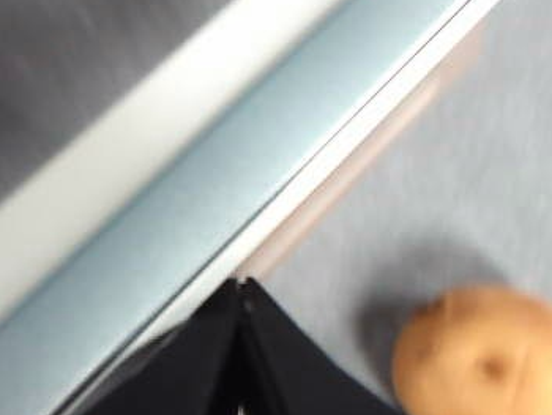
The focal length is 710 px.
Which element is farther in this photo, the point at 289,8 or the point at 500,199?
the point at 500,199

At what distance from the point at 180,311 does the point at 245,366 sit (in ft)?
0.058

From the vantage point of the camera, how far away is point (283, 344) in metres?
0.103

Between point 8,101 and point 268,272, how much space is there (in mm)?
111

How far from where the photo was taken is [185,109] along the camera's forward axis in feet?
0.466

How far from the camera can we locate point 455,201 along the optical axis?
0.874 feet

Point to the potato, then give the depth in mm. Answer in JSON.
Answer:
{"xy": [518, 370], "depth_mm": 209}

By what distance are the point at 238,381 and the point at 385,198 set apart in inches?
6.14

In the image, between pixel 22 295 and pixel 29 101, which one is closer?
pixel 22 295

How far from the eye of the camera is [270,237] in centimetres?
13.3

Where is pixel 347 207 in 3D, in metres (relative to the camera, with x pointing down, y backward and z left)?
(0.000, -0.257, -0.025)

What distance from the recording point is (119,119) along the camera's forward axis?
143mm

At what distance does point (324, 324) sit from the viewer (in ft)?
0.818

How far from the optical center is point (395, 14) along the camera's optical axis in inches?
5.59

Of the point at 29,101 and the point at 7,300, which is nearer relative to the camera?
the point at 7,300

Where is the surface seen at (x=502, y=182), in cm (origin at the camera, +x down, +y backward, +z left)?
(-1.0, -27.1, -8.4)

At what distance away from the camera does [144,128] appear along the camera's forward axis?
14.1 cm

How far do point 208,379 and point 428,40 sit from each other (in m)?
0.078
